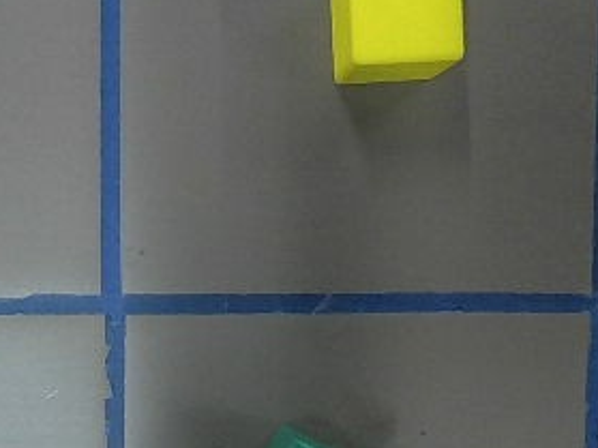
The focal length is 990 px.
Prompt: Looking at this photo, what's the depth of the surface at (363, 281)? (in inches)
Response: 19.6

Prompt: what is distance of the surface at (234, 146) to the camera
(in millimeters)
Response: 492

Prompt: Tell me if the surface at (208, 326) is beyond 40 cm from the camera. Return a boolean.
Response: true

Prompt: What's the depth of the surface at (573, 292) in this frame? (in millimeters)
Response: 514

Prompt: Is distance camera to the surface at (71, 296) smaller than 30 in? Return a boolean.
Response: true

